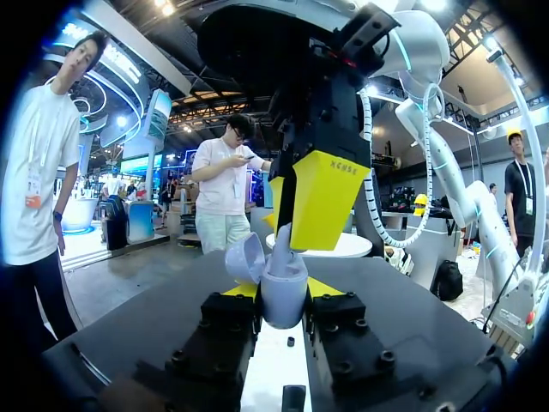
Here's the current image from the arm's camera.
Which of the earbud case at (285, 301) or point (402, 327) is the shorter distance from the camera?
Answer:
earbud case at (285, 301)
